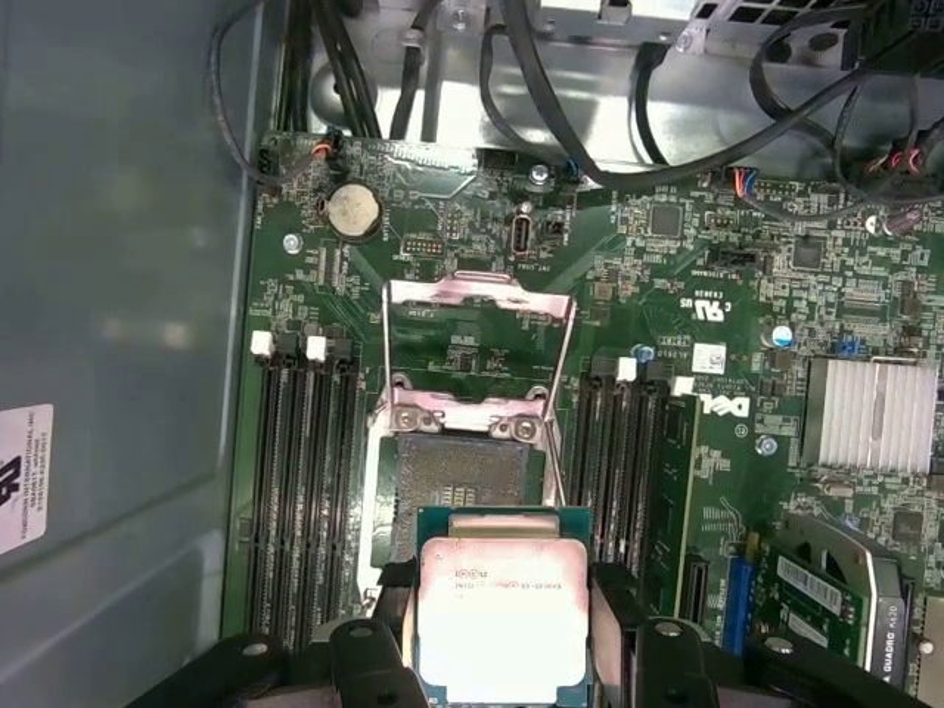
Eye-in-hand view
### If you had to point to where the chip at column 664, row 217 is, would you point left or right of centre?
right

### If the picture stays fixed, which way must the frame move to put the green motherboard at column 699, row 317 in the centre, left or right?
right

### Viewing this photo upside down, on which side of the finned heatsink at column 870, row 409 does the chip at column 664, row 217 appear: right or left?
right

